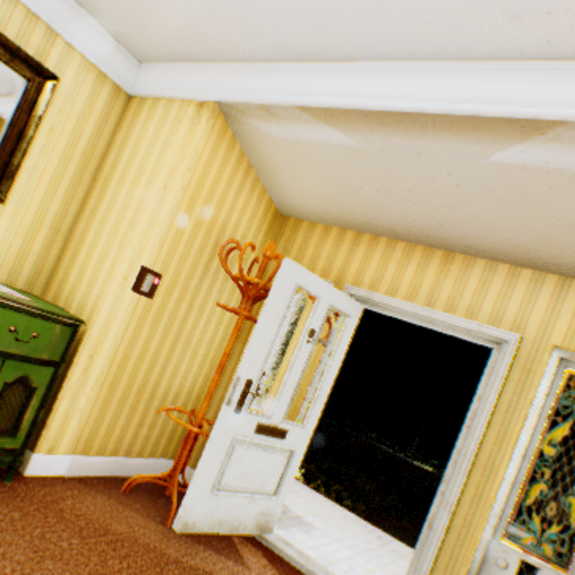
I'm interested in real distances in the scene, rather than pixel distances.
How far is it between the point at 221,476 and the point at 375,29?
119 inches

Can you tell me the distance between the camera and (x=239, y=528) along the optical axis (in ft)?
13.0

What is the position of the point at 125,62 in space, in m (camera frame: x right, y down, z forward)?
(-1.29, -1.76, 3.86)

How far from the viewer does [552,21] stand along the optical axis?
227 centimetres

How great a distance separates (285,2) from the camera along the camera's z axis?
8.80 ft

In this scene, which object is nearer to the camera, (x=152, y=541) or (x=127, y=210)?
(x=152, y=541)

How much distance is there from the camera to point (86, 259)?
3.74 meters

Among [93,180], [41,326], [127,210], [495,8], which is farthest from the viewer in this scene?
[93,180]

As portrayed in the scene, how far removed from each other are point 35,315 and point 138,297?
97 centimetres

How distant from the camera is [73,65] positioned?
3594mm

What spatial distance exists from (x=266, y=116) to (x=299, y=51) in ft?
2.71

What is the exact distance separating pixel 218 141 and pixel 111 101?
915mm

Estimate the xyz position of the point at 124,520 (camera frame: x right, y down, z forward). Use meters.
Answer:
(-1.17, 1.65, 3.40)

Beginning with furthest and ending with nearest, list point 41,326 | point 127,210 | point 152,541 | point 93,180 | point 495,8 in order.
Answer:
1. point 93,180
2. point 127,210
3. point 152,541
4. point 41,326
5. point 495,8

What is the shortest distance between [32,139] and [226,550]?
332cm

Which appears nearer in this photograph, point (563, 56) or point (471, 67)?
point (563, 56)

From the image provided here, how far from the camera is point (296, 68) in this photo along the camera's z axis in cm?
318

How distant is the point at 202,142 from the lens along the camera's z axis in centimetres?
400

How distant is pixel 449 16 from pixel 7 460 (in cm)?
354

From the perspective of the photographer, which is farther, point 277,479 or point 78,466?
point 277,479

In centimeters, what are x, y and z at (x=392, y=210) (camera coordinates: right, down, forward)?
(80, -60, 418)

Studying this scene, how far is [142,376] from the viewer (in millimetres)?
4119

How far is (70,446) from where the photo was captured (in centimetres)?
365
